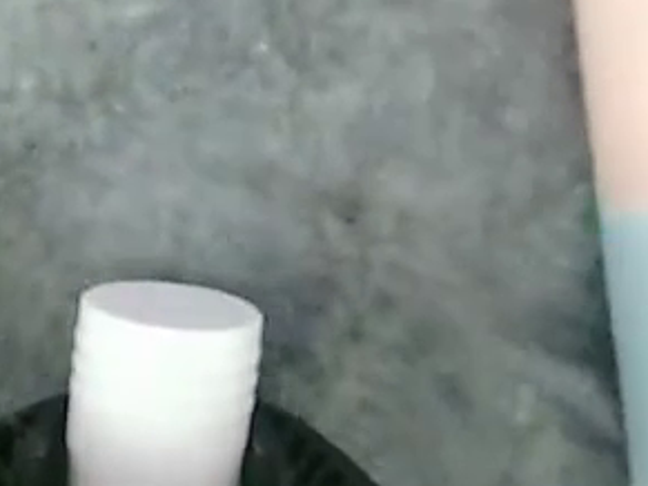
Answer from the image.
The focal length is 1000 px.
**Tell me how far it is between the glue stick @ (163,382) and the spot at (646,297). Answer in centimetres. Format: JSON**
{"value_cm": 5.6}

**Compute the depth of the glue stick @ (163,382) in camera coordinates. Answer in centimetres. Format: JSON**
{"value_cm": 10.3}

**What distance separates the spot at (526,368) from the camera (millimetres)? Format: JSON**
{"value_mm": 128}

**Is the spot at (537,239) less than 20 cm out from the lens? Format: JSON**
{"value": true}

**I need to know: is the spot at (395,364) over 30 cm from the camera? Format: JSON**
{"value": false}

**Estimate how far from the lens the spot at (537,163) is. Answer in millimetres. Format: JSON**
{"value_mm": 122}

